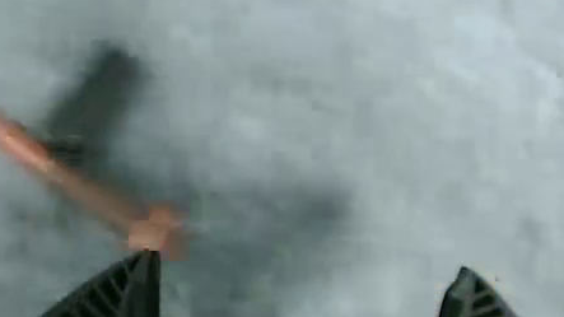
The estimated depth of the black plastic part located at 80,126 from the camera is 17.1 cm.
